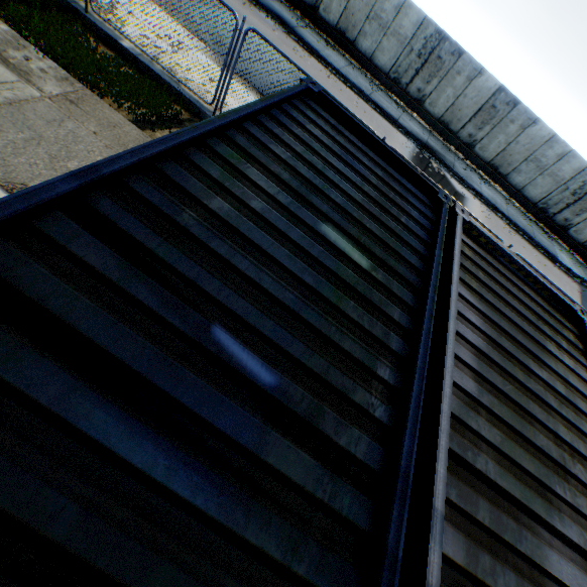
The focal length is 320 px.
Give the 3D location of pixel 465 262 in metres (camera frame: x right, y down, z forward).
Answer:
(2.10, -0.38, 3.89)

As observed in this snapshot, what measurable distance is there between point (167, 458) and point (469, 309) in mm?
3161

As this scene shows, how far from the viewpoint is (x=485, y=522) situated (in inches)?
78.8

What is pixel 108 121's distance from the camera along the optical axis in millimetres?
6372

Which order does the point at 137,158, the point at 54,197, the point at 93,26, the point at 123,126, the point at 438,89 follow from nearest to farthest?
the point at 54,197
the point at 137,158
the point at 123,126
the point at 93,26
the point at 438,89

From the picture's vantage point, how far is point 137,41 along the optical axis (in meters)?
8.35

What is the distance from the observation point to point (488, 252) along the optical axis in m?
4.48

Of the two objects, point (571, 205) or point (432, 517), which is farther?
point (571, 205)

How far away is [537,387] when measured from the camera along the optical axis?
3.16 metres

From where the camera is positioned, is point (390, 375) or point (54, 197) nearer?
point (54, 197)

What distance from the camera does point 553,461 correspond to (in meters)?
2.68

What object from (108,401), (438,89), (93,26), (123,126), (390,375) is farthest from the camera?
(438,89)

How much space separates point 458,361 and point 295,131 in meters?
2.88

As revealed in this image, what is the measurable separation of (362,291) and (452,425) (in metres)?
1.18

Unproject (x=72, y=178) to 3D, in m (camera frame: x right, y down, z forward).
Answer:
(-1.20, -0.63, 1.78)

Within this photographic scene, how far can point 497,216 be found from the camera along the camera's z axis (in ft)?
52.9

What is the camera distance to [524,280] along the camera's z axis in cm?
454

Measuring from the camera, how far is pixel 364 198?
351cm

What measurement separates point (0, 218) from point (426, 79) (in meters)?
20.4

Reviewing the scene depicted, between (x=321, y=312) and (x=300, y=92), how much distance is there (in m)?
3.15

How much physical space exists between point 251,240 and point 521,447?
2.73 metres

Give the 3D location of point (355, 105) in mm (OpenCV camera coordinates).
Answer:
(2822, -8537, 14544)
